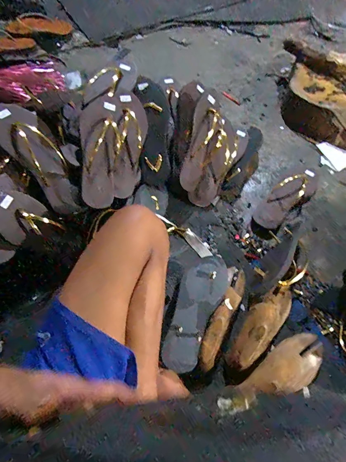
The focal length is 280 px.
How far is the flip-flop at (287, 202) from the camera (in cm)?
76.4
